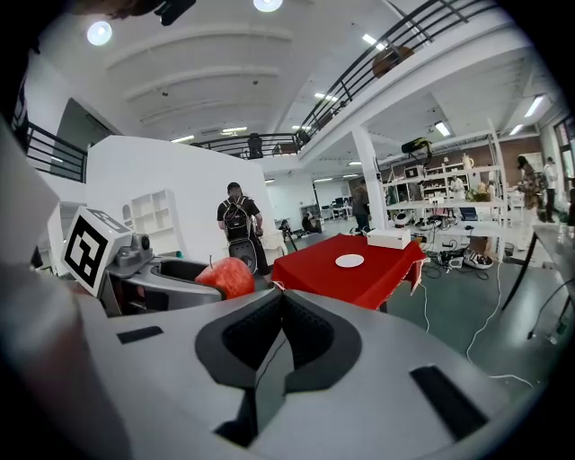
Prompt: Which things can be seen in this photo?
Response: A gripper, a red fruit, a black-and-white marker cube, a cloth-covered table with a round plate and a box, shelves, and people.

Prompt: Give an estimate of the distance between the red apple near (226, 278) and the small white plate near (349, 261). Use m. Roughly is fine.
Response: 0.7

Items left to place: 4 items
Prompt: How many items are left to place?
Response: 4 items

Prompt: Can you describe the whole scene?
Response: A gripper's jaws are in the foreground of a large, bright indoor space with white walls and an upper level with railings. Beyond them is a table with a red cloth, and a person wearing a backpack stands near a curved white wall. Shelves filled with equipment and more people can be seen farther back.

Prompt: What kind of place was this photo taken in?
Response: A large indoor workshop or lab

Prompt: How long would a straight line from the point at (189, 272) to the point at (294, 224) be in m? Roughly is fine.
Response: 5.3

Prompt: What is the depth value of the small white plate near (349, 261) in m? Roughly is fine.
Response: 0.7

